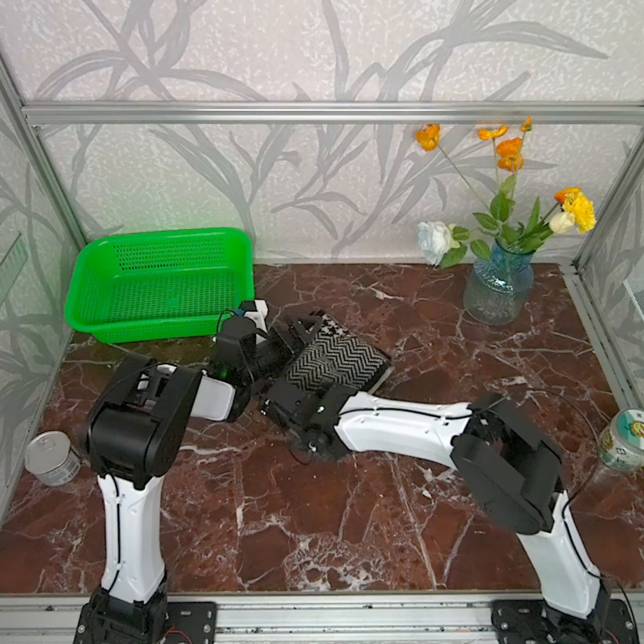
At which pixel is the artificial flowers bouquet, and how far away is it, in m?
(516, 222), 0.984 m
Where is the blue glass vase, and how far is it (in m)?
(497, 286), 1.032 m
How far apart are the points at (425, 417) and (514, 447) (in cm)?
9.9
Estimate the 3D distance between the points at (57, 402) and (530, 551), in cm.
85.5
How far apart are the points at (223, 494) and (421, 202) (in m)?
0.734
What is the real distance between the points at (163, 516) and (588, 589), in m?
0.633
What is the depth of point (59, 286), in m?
1.148
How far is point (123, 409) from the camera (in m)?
0.577
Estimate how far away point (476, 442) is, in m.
0.520
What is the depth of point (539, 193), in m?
1.135
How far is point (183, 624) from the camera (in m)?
0.750
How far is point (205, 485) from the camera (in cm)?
89.3
